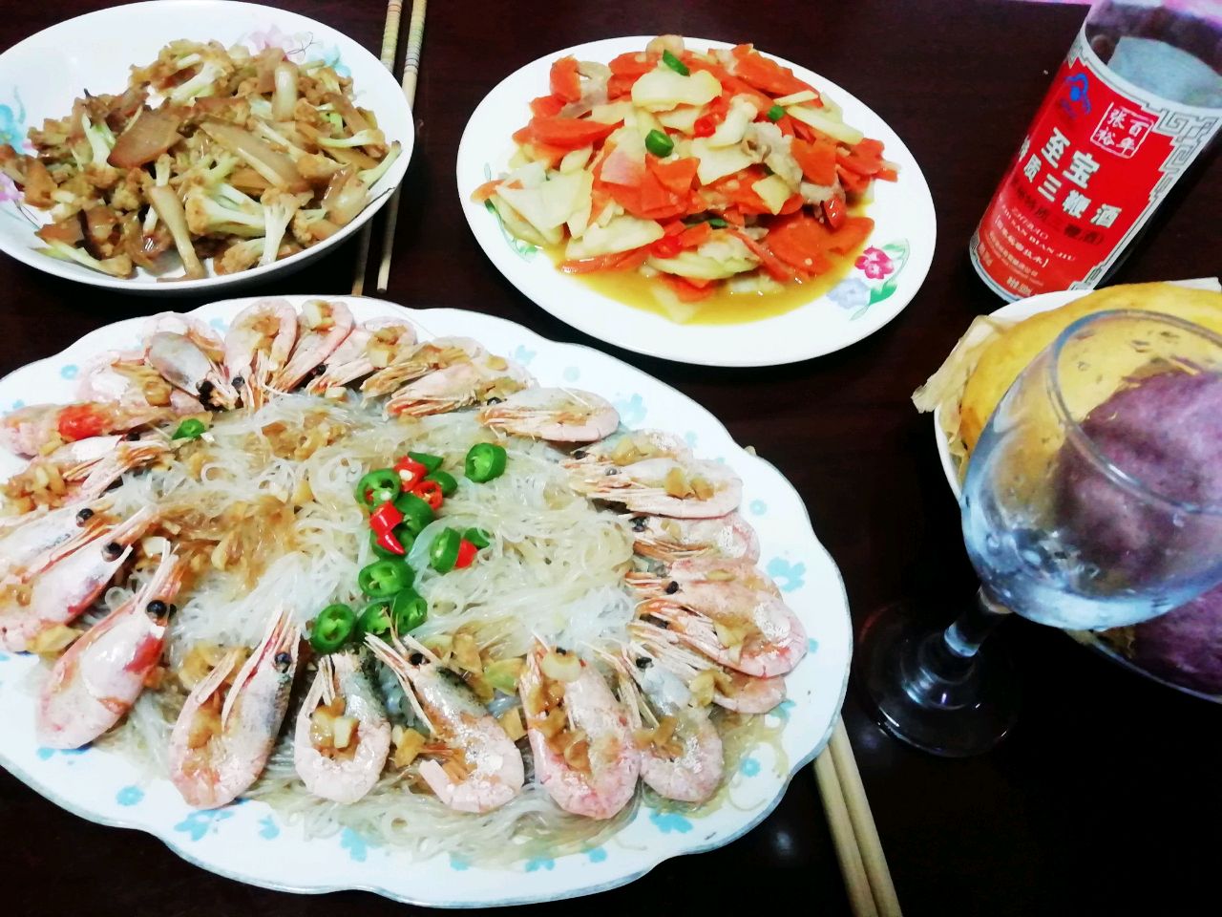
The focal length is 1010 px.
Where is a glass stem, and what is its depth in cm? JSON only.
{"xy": [952, 653], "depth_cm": 42.8}
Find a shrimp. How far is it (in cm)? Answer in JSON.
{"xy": [234, 718], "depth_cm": 37.4}
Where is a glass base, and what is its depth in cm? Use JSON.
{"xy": [934, 688], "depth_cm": 42.8}
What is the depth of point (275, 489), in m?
0.43
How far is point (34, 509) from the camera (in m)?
0.41
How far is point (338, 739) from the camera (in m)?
0.38
